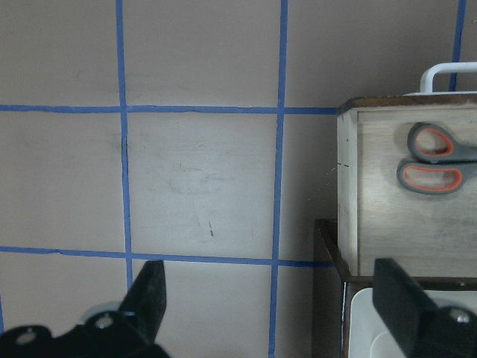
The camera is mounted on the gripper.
In the gripper's frame of reference, is the scissors up or down from the jaws' axis, and how much? [inches]
=> Up by 0.2 inches.
Please report the left/right offset of the scissors from the gripper. [inches]
=> Right by 8.2 inches.
